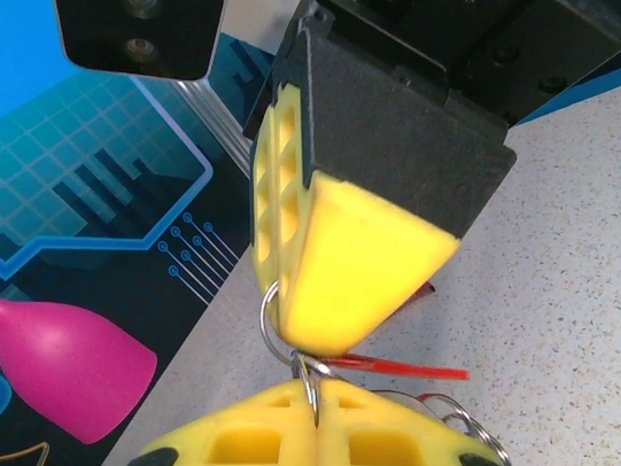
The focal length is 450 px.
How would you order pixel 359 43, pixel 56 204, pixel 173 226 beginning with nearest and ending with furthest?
1. pixel 359 43
2. pixel 56 204
3. pixel 173 226

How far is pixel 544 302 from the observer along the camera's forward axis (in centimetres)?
35.4

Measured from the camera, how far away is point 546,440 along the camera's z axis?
0.275 meters

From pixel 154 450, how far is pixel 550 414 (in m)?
0.298

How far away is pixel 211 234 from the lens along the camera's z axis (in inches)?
31.54

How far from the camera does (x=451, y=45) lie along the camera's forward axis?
0.112 meters

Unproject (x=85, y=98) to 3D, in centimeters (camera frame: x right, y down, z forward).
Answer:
(-34.6, -20.7, 68.7)

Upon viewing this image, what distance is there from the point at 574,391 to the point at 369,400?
27.4 centimetres

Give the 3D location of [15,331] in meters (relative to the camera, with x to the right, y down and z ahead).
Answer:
(-0.202, 0.067, 0.302)

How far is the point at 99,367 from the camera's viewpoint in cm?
31.8

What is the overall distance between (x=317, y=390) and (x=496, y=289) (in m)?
0.354

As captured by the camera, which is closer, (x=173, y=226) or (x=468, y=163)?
(x=468, y=163)

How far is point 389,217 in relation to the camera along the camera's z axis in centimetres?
8.8

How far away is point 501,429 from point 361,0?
29.0 centimetres

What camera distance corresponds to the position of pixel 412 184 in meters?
0.093

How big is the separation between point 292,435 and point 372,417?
1.4cm

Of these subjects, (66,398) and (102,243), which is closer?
(66,398)

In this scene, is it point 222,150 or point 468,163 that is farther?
point 222,150

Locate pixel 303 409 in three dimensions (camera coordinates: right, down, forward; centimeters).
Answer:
(-0.1, 3.0, 7.6)

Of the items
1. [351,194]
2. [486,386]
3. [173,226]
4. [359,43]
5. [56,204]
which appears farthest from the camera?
[173,226]

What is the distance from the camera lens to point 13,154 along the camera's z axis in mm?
594

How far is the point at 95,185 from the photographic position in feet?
2.187
